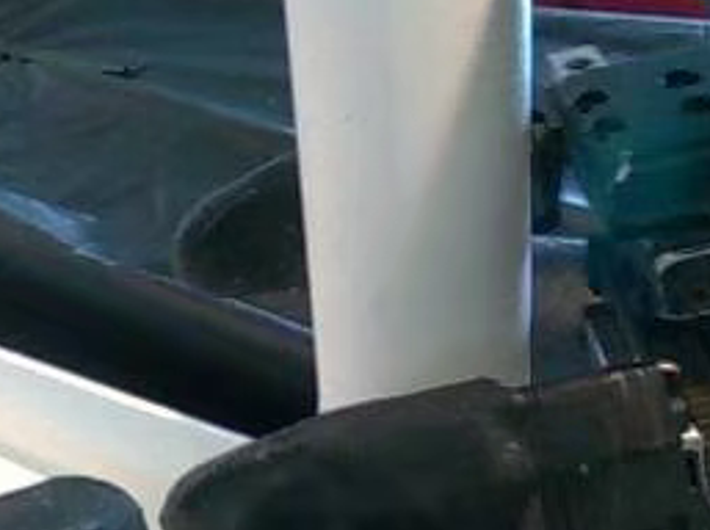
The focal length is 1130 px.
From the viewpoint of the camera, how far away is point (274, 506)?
14.9 cm

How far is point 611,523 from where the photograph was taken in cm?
14.6

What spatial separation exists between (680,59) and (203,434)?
0.105 meters

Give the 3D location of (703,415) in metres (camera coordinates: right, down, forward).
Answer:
(0.045, 0.020, 0.145)

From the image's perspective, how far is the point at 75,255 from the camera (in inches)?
11.03

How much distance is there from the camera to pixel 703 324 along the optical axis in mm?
155

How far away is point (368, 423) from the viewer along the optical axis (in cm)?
14.8

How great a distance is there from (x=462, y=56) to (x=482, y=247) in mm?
26

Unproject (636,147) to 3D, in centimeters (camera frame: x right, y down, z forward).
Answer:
(3.9, -1.6, 16.0)

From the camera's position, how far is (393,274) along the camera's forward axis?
15.9 cm

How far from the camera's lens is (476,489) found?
0.469 ft

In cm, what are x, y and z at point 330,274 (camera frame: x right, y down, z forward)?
(-0.4, 0.2, 16.5)

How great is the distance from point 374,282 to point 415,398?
0.019 metres

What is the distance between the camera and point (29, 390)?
0.245 metres

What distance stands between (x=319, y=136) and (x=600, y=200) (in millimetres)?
41

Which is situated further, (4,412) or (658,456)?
(4,412)

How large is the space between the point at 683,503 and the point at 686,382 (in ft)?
0.053

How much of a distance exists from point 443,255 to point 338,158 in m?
0.020

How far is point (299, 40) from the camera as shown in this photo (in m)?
0.156

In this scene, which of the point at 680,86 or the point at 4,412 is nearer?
the point at 680,86
